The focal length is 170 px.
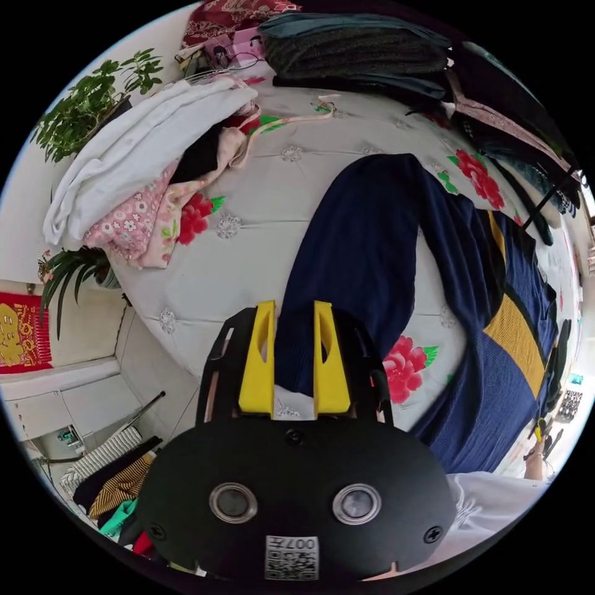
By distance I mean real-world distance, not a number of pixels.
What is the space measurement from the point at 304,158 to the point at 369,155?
111 mm

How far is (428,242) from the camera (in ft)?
0.695

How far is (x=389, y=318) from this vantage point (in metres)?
0.210

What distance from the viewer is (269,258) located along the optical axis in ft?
0.747

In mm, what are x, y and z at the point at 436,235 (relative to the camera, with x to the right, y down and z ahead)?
(202, -100, 200)

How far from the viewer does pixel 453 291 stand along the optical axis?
19.8cm

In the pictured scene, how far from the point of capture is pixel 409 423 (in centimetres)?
20.1

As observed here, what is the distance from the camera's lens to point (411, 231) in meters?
0.207

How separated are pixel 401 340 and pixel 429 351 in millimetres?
53

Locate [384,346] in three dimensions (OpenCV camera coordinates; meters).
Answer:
(0.110, 0.056, 0.208)

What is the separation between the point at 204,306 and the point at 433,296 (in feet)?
1.080

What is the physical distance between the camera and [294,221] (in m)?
0.227

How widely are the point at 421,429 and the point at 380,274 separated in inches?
10.21

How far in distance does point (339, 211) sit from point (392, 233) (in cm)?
7.9

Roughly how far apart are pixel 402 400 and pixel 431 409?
6.8cm

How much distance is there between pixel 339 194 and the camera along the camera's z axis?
0.216 m

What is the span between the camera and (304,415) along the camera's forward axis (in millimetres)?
209

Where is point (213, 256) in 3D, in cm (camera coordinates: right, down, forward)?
(-12.7, -6.9, 23.4)
